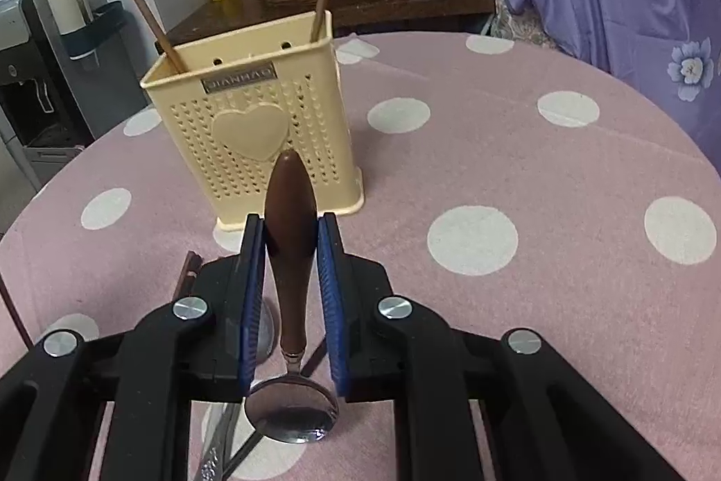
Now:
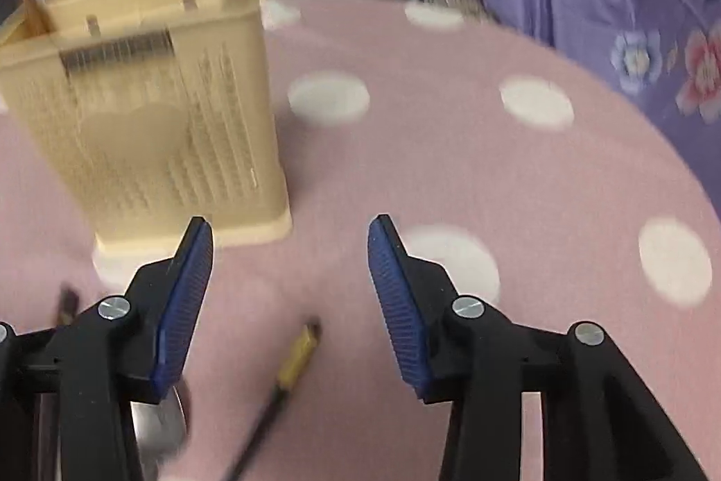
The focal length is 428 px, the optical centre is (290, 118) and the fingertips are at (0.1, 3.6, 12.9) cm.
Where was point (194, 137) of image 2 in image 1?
[292, 139]
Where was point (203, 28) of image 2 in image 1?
[295, 57]
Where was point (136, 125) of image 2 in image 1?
[252, 128]
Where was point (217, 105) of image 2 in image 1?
[307, 115]
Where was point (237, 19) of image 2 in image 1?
[315, 51]
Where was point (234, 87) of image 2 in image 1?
[318, 101]
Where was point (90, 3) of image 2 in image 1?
[211, 46]
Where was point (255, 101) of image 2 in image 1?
[333, 112]
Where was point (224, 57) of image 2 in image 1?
[310, 79]
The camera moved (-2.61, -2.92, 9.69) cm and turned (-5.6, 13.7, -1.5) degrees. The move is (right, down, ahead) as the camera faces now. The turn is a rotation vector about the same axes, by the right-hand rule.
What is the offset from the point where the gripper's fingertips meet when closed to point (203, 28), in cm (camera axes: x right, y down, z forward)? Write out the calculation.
Match in image 1: (295, 57)
Lens distortion: too large to triangulate
Depth by eye: about 16.9 cm
Right of the camera = (x - centre x) * depth / focal length = (203 - 290) * 16.9 / 428 = -3.4 cm
Down from the camera = (y - centre y) * depth / focal length = (28 - 118) * 16.9 / 428 = -3.6 cm
Offset = (right, down, depth) - fingertips = (-3.4, -3.6, 16.9) - (0.1, 3.6, 12.9) = (-3.5, -7.2, 4.0) cm
Would closing now pinch that exact spot? no
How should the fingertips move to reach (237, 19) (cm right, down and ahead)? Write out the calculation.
Match in image 1: (315, 51)
Lens distortion: small
Corrected for the turn = (315, 51) rotated by (5.6, -13.7, 1.5) degrees = (214, 5)
Parallax in x = 214 - 237 = -23 px
Pixels from centre = 214 - 290 = -76 px
Depth = (focal length * move right - pixels from centre * move ahead) / parallax = (428 * (-2.61) - (-76) * 9.69) / (-23) = (-1117.08 - (-736.44)) / (-23) = -380.64 / (-23) = 16.5 cm
Right of the camera = (x - centre x) * depth / focal length = (237 - 290) * 16.5 / 428 = -2.0 cm
Down from the camera = (y - centre y) * depth / focal length = (19 - 118) * 16.5 / 428 = -3.8 cm
Offset = (right, down, depth) - fingertips = (-2.0, -3.8, 16.5) - (0.1, 3.6, 12.9) = (-2.1, -7.4, 3.6) cm
Would closing now pinch that exact spot? no
